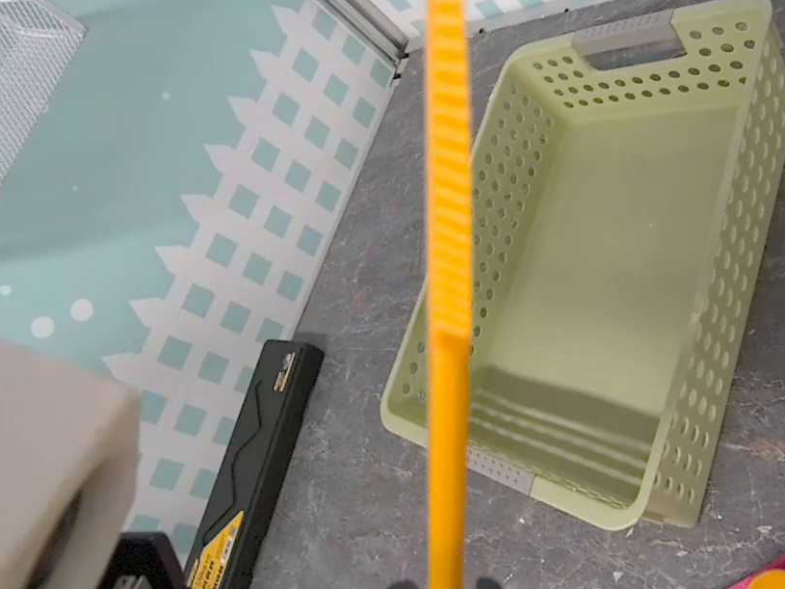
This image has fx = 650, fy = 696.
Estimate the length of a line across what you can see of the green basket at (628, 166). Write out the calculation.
Real size: about 29.5 cm
Edges: (548, 503), (661, 13)
Size in the image = sqrt((661 - 548)^2 + (503 - 13)^2) = 503 px
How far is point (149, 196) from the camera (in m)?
0.70
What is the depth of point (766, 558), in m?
0.34
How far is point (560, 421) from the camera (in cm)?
45.1
